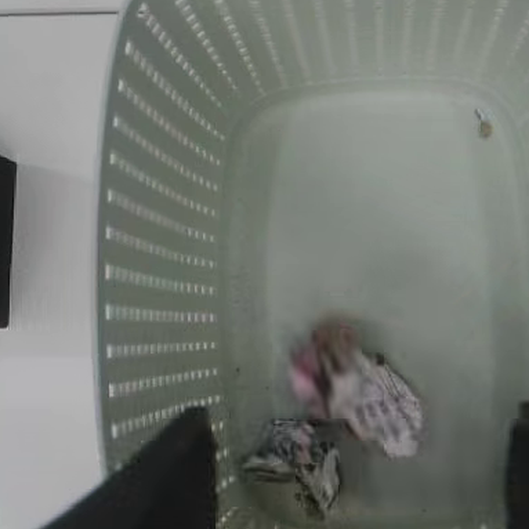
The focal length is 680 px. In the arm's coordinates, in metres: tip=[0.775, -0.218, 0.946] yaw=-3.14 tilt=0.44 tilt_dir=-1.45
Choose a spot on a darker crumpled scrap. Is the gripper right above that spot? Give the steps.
Darker crumpled scrap: at (294, 460)
Spot straight below the gripper: (371, 347)
Offset right in the picture ≈ -0.029 m
Offset up in the picture ≈ -0.041 m
Picture right, in the arm's axes = (cos(yaw), sin(yaw)) = (cos(-3.14), sin(-3.14)) = (-1.000, -0.002)
Picture up, in the arm's axes = (-sin(yaw), cos(yaw)) = (0.002, -1.000)
Move = offset right × picture right + offset up × picture up = -0.029 × (-1.000, -0.002) + (-0.041) × (0.002, -1.000) = (0.029, 0.041) m
Goal = tip + move = (0.775, -0.218) + (0.029, 0.041) = (0.804, -0.177) m
Length of the move = √(0.029² + 0.041²) = 0.050 m
Lined up (within 0.02 m)? 0.050 ≥ 0.02, so no
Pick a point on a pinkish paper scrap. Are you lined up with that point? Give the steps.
Pinkish paper scrap: at (355, 391)
Spot straight below the gripper: (371, 347)
Offset right in the picture ≈ -0.006 m
Offset up in the picture ≈ -0.016 m
Picture right, in the arm's axes = (cos(yaw), sin(yaw)) = (cos(-3.14), sin(-3.14)) = (-1.000, -0.002)
Picture up, in the arm's axes = (-sin(yaw), cos(yaw)) = (0.002, -1.000)
Move = offset right × picture right + offset up × picture up = -0.006 × (-1.000, -0.002) + (-0.016) × (0.002, -1.000) = (0.006, 0.016) m
Goal = tip + move = (0.775, -0.218) + (0.006, 0.016) = (0.781, -0.202) m
Length of the move = √(0.006² + 0.016²) = 0.017 m
Lined up (within 0.02 m)? 0.017 < 0.02, so yes
